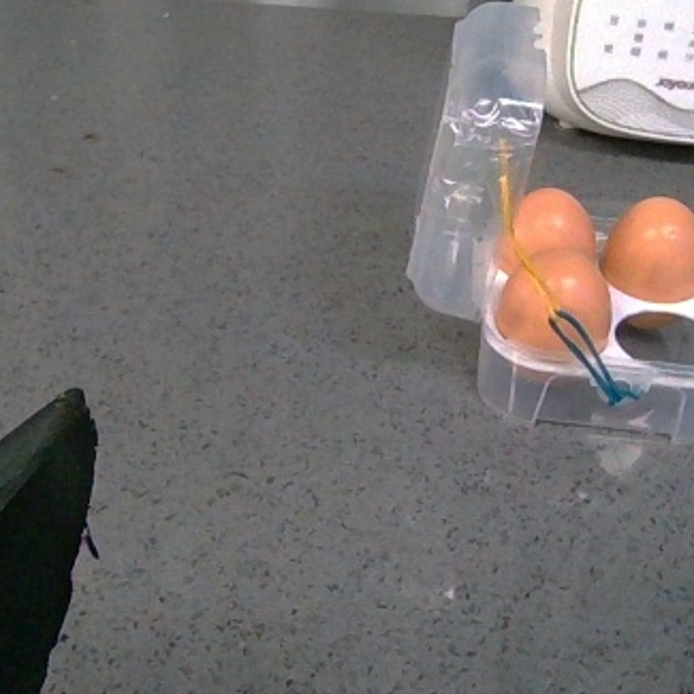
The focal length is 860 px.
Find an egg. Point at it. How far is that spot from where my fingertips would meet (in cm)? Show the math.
Where the fingertips would meet: at (439, 423), depth: about 10.2 cm
Egg: at (656, 253), depth: about 34.0 cm
Forward = object depth - fingertip depth = 34.0 - 10.2 = 23.8 cm
Right of the fingertips: about 10.8 cm
Down from the fingertips: about -1.8 cm
Straight-line distance = sqrt(forward^2 + right^2 + down^2) = sqrt(23.8^2 + 10.8^2 + (-1.8)^2) = 26.2 cm
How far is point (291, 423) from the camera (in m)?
0.320
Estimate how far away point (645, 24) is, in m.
0.480
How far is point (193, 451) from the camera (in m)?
0.306
